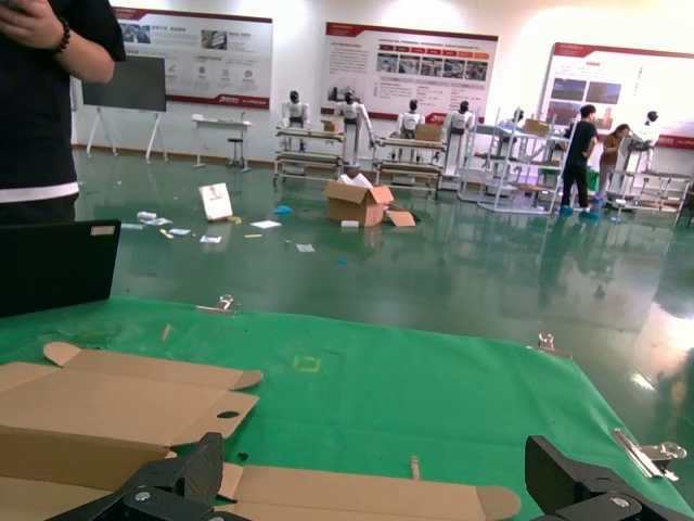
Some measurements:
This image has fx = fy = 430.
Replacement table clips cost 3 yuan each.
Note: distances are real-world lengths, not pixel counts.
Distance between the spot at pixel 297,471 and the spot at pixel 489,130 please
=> About 5.52 m
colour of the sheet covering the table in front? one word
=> green
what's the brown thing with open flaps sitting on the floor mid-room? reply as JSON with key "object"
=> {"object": "cardboard box"}
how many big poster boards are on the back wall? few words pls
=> three boards
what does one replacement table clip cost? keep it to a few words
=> 3 yuan
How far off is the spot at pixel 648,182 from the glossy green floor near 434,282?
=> About 4.17 m
